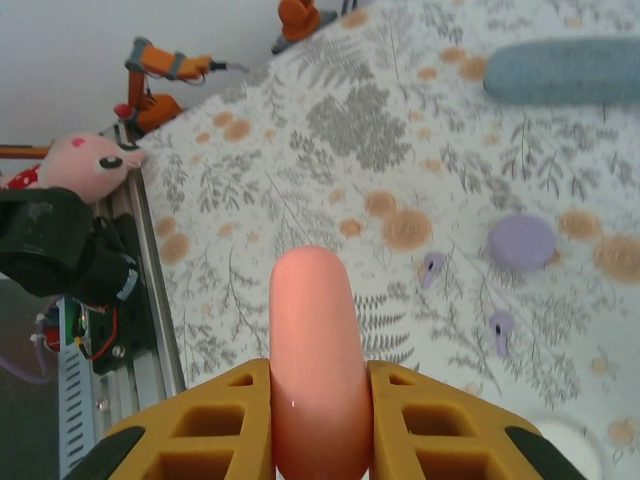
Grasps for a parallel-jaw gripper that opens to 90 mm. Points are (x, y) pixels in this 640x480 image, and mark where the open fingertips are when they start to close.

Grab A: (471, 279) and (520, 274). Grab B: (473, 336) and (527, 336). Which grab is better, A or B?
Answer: B

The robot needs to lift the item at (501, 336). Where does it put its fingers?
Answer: [[480, 338], [520, 337]]

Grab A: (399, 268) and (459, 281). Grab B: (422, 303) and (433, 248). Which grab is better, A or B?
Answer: A

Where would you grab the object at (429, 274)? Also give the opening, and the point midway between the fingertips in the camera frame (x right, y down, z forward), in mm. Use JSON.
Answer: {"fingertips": [[411, 270], [447, 276]], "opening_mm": 31, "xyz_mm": [95, 30, 345]}

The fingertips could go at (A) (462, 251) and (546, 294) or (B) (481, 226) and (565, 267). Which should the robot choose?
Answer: B

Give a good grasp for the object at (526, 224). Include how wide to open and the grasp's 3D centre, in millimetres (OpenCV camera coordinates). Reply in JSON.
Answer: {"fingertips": [[476, 237], [568, 255]], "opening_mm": 71, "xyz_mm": [167, 6, 329]}

